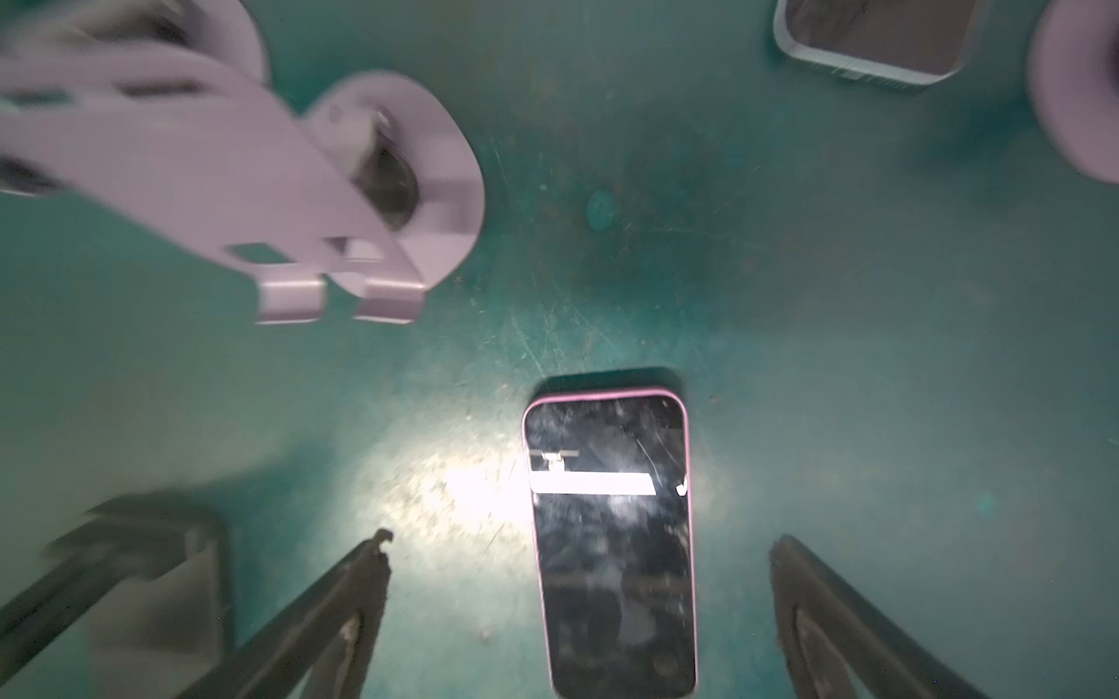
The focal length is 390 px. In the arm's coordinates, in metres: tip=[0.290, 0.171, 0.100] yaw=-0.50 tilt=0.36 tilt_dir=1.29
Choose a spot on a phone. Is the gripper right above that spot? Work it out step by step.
Phone: pixel (604, 440)
Going straight down, the gripper lands at: (590, 435)
Offset right in the picture ≈ 0.005 m
Offset up in the picture ≈ -0.002 m
Picture right, in the arm's axes = (cos(yaw), sin(yaw)) = (cos(-0.50), sin(-0.50)) = (0.878, -0.479)
Picture up, in the arm's axes = (-sin(yaw), cos(yaw)) = (0.479, 0.878)
Move = offset right * picture right + offset up * picture up = 0.005 * (0.878, -0.479) + (-0.002) * (0.479, 0.878) = (0.003, -0.004) m
Target = tip + move = (0.290, 0.171) + (0.003, -0.004) = (0.293, 0.167) m
Length of the move = sqrt(0.003^2 + (-0.004)^2) = 0.005 m
Lined up (within 0.02 m)? 0.005 < 0.02, so yes
